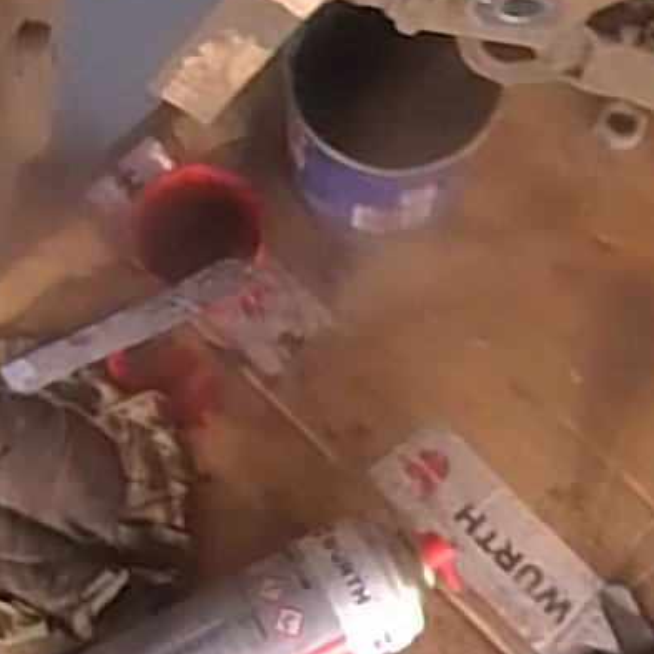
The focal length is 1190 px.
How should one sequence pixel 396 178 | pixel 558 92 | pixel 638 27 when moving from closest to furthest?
pixel 638 27
pixel 396 178
pixel 558 92

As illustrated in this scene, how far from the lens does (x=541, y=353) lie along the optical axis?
0.616m

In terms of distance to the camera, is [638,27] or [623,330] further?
[623,330]

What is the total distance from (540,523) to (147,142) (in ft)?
0.914

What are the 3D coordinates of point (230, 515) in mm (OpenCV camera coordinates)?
(-47, 92, 581)

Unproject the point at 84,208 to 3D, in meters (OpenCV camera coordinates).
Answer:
(-0.125, -0.061, 0.614)

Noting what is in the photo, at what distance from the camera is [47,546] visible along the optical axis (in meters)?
0.571

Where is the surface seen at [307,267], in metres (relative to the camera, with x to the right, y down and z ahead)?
(-0.011, -0.032, 0.633)

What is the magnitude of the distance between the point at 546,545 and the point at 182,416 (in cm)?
19.3

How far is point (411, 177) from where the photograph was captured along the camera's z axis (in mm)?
572

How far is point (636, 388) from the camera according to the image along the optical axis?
615 mm

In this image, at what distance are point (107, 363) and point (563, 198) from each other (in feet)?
0.839

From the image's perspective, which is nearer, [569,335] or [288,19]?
[288,19]

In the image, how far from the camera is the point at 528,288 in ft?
2.052

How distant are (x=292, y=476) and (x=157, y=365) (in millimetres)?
89

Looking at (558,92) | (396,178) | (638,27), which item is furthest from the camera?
(558,92)

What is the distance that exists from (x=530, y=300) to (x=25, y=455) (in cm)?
26.8

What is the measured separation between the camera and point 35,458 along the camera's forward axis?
0.584 m

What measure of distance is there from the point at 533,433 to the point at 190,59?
0.396 meters

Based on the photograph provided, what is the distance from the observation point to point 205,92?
0.256 meters

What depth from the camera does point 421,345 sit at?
610mm

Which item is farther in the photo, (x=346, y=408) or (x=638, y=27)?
(x=346, y=408)

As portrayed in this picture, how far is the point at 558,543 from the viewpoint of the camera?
59.5cm
